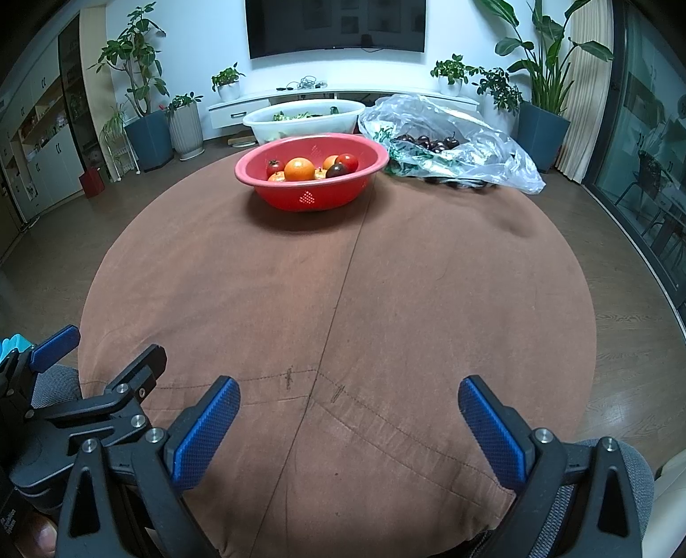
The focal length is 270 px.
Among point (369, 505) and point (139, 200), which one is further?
point (139, 200)

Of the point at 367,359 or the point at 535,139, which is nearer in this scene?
the point at 367,359

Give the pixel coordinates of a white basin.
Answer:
(302,116)

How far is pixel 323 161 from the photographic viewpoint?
1.321ft

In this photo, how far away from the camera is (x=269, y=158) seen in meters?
0.371

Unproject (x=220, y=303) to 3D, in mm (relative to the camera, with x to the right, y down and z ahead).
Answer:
(-112, 21, 230)

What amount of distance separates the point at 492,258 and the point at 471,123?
0.257 m

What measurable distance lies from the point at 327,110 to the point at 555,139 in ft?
6.837

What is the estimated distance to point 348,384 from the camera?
6.89 inches

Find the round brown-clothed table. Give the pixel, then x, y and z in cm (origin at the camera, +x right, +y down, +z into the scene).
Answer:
[347,303], at (0.4, 2.1, 22.6)

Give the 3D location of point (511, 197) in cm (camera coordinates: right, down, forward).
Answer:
(27.1, -13.7, 36.7)

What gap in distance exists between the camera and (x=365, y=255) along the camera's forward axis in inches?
10.57

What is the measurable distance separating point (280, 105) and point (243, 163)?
320mm

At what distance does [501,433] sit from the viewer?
0.065 m

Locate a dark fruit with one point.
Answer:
(336,171)

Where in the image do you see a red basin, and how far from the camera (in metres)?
(311, 192), 0.279 metres

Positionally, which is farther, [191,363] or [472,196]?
[472,196]

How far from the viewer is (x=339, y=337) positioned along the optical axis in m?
0.203

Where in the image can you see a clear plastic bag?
[458,143]

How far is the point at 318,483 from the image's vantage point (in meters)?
0.127

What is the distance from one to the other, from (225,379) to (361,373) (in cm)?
10.7

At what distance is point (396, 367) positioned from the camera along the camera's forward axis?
183 millimetres
